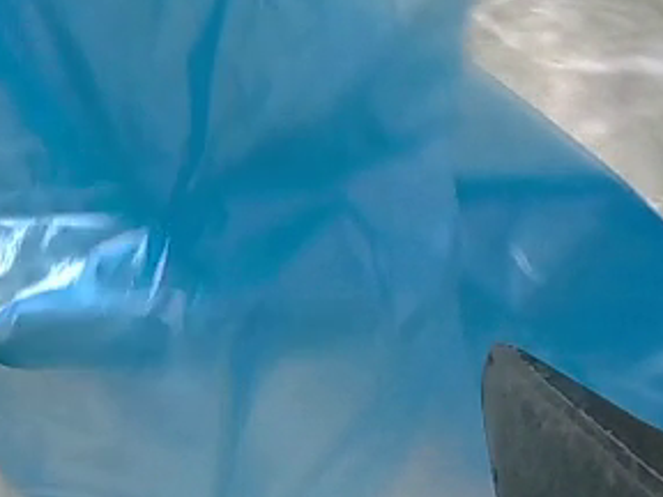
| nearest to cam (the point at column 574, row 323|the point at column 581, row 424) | the point at column 581, row 424 |
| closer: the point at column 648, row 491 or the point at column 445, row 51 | the point at column 648, row 491 |
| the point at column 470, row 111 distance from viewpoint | 39.5 cm |
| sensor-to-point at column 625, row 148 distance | 37.8 cm |
